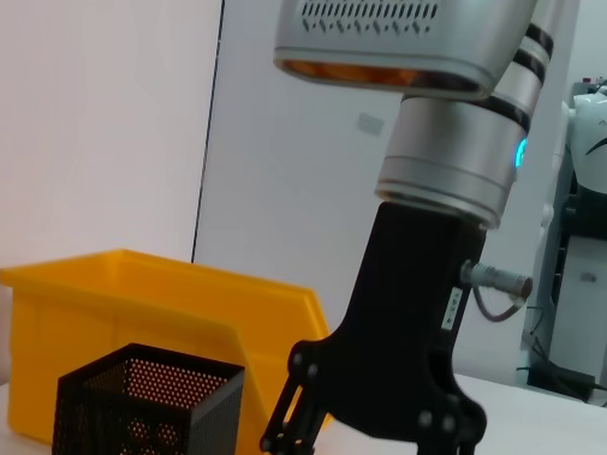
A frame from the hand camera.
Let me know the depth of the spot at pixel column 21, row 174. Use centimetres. 61.6
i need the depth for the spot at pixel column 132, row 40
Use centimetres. 72.3
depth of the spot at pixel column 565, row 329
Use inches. 97.5
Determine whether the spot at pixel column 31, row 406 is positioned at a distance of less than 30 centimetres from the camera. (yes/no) no
